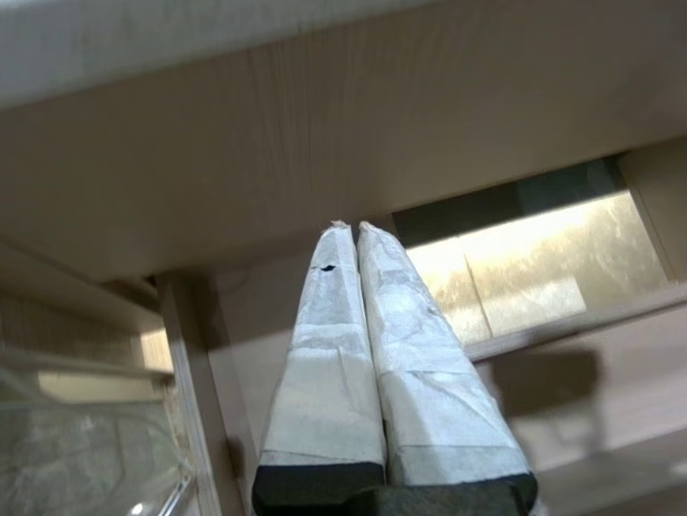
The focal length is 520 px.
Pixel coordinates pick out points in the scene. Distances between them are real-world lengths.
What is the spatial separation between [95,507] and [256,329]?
0.423 metres

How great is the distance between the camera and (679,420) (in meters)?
0.644

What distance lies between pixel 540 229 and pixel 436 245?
155 millimetres

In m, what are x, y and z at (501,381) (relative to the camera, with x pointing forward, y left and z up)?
(0.649, -0.195, -0.154)

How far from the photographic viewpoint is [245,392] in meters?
0.620

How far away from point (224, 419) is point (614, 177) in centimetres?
64.5

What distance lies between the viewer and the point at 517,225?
29.28 inches

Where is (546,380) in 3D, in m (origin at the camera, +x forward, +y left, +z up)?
(0.650, -0.251, -0.152)

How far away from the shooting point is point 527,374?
651 millimetres

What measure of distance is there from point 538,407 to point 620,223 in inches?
11.82

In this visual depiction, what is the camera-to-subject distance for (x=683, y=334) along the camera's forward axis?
679 millimetres

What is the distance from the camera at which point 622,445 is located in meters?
0.634

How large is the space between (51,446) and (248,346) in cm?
43.6

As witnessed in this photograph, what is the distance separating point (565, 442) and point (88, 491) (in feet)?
2.292

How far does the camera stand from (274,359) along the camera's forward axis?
2.088 feet

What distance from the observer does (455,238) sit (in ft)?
2.353

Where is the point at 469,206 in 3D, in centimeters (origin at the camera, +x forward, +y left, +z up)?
(74.7, -17.9, 7.3)

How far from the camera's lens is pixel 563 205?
0.759 meters
